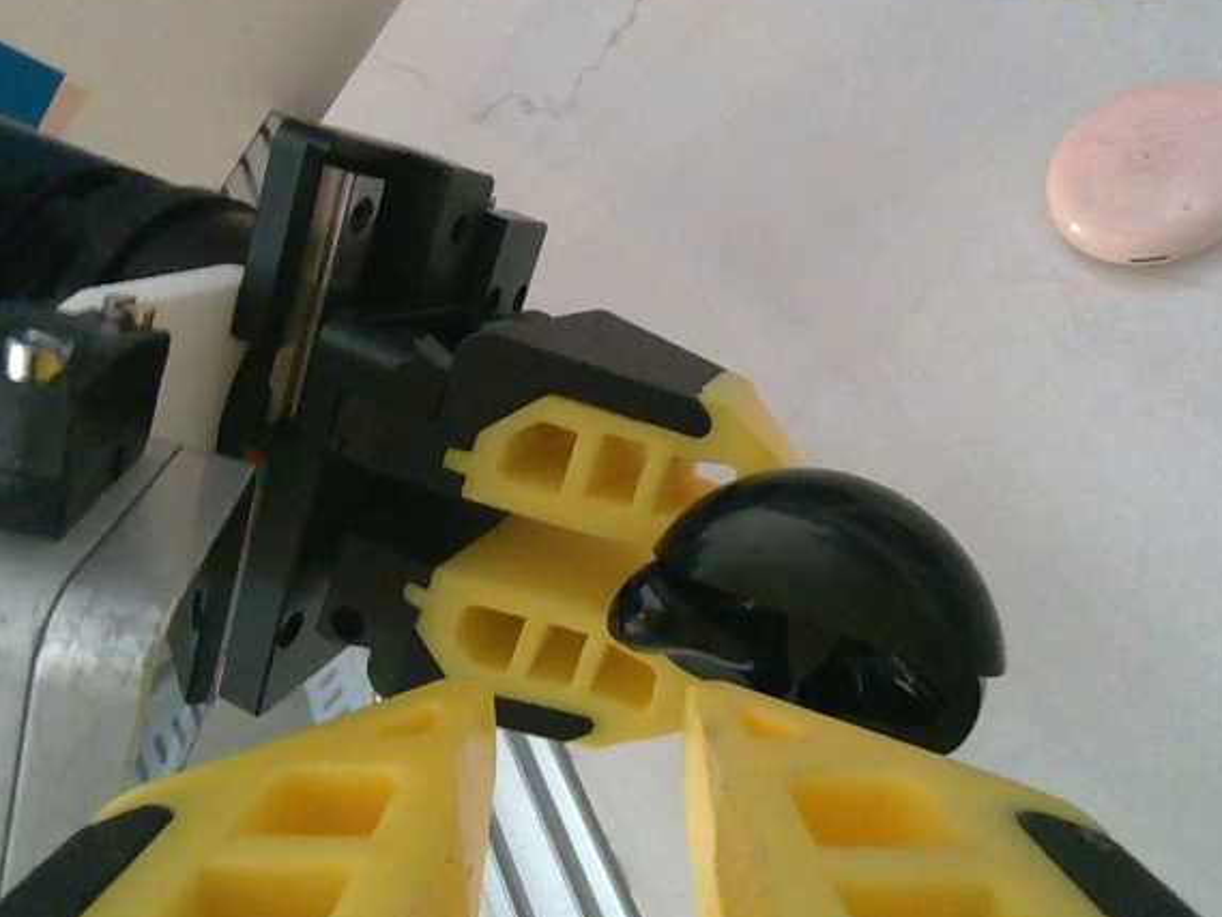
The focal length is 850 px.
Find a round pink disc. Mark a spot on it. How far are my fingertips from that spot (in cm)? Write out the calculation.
Where the fingertips would meet: pixel (589, 718), depth ≈ 9.4 cm
Round pink disc: pixel (1162, 170), depth ≈ 21.4 cm
Ahead = object depth - fingertip depth = 21.4 - 9.4 = 12.0 cm
Right of the fingertips ≈ 14.8 cm
Down from the fingertips ≈ -9.7 cm
Straight-line distance = sqrt(ahead^2 + right^2 + down^2) = sqrt(12.0^2 + 14.8^2 + (-9.7)^2) = 21.4 cm
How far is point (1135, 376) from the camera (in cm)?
22.4
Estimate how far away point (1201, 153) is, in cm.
20.9
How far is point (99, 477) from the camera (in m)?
0.081
